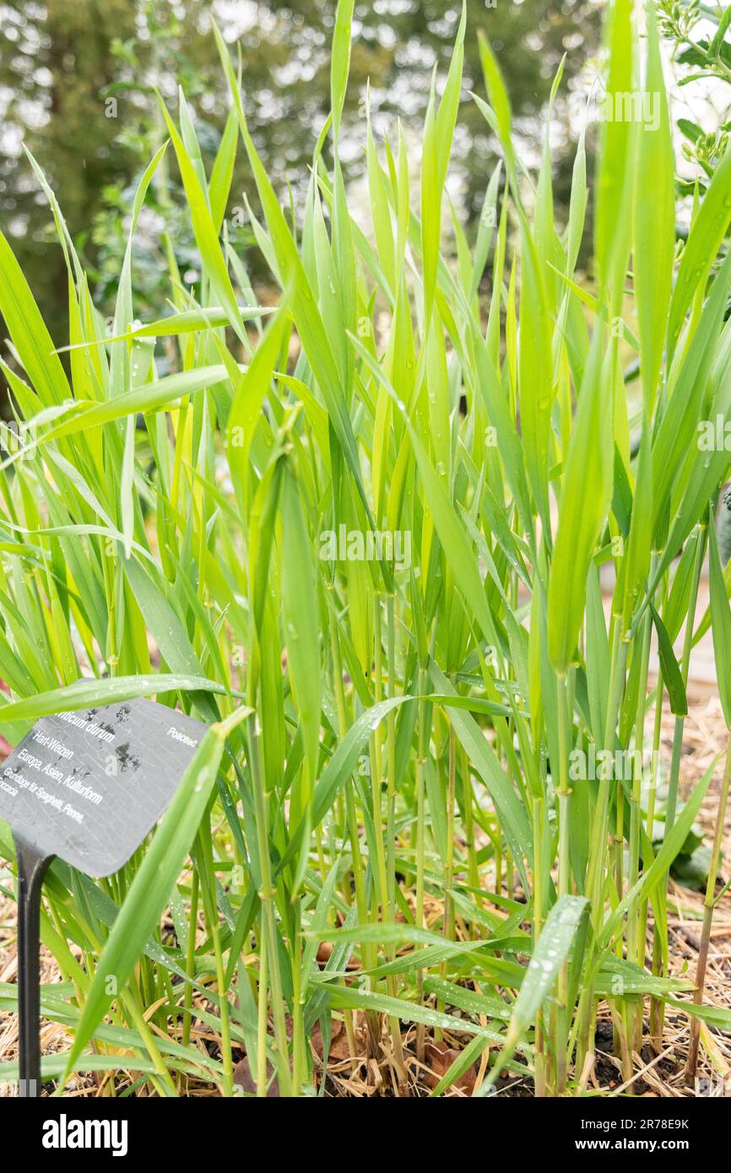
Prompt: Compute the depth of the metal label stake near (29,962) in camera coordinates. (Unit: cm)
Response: 62.7 centimeters

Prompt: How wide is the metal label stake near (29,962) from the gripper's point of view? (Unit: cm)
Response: 1.2 centimeters

